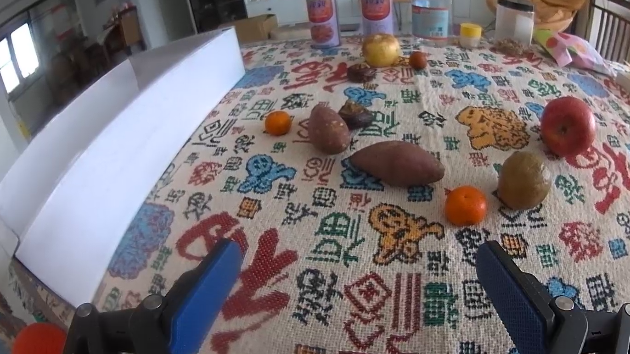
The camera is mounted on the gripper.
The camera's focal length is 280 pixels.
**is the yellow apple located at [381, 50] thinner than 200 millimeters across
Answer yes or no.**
yes

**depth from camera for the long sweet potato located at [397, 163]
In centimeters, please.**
Roughly 23.2 centimeters.

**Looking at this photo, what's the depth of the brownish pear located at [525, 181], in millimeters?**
The camera is 192 millimeters from the brownish pear located at [525, 181].

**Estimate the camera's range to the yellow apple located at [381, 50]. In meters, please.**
Roughly 0.432 meters from the viewpoint.

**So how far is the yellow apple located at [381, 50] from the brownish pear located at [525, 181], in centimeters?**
My estimate is 32.2 centimeters.

